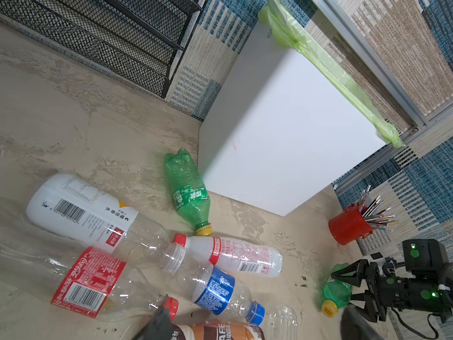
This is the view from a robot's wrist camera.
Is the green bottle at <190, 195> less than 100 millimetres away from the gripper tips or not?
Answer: Nope.
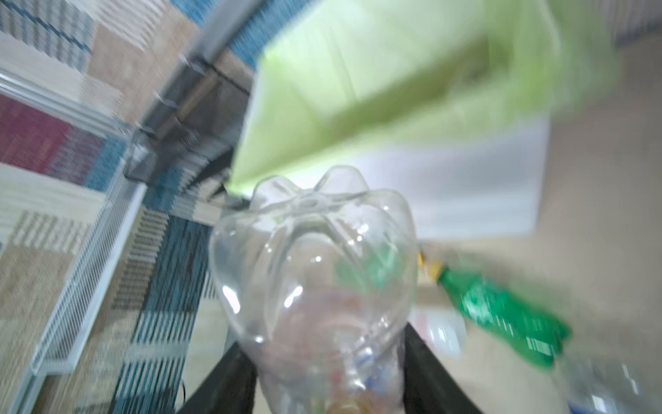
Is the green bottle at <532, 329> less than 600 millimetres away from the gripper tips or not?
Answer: Yep.
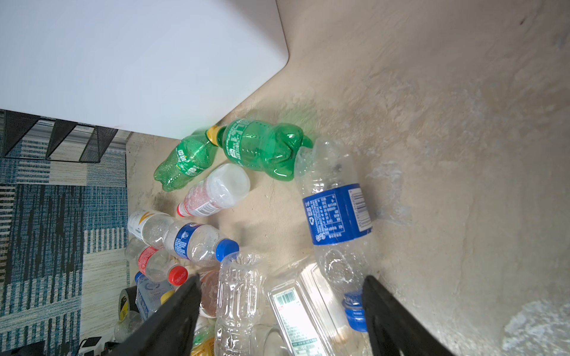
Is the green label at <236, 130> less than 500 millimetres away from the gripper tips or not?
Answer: Yep.
